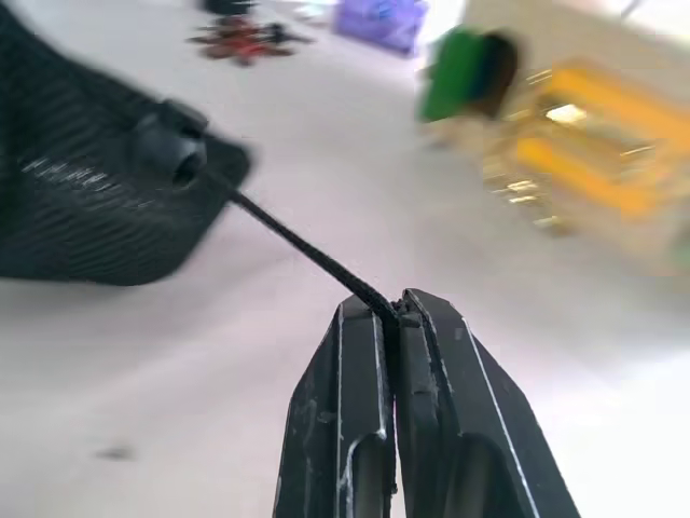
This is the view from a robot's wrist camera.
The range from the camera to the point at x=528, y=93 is 30.1 cm.
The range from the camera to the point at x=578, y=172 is 29.3 cm.
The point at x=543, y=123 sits 29.8 cm from the camera.
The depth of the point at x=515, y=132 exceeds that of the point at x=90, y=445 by 17.9 cm.
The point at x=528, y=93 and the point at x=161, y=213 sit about 26.7 cm from each other.
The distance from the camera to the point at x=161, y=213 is 15.8 cm.
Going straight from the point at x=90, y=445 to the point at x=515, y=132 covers 31.6 cm.
